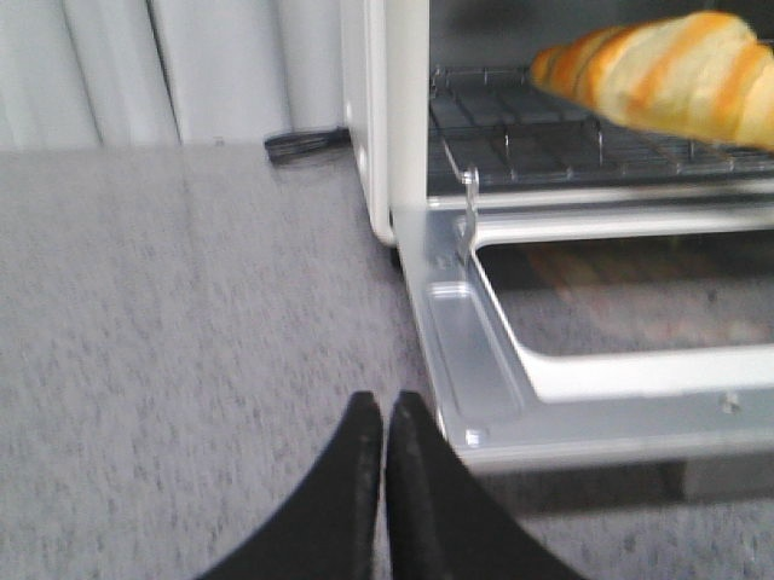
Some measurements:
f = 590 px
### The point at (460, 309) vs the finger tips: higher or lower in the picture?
In the picture, the point at (460, 309) appears higher than the finger tips.

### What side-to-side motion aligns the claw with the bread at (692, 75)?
From here, 13.0 cm right.

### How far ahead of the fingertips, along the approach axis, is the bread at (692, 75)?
16.5 cm.

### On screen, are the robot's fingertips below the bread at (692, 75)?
Yes.

